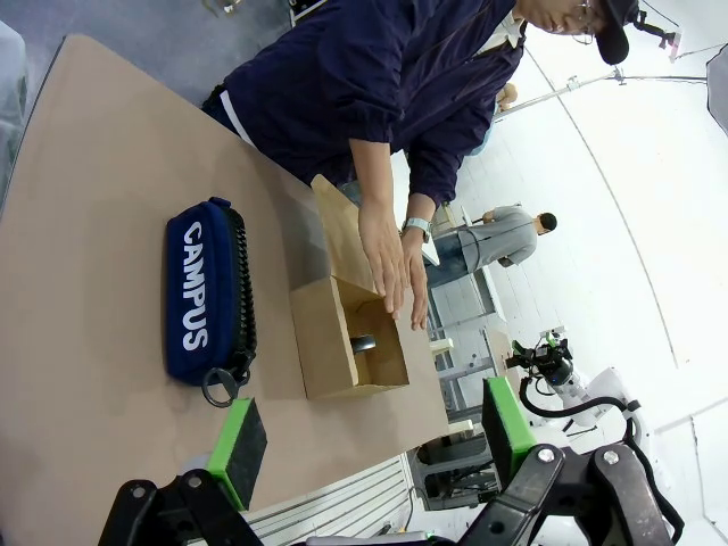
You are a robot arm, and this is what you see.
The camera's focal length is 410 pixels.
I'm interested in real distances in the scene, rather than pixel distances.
The point at (619,240) lies at a distance from the point at (325,464) of about 4.35 m.
Of the point at (619,240) and the point at (225,56), the one sitting further away is the point at (619,240).
Between the point at (661,399) and the point at (325,464), the one that comes first in depth is the point at (325,464).
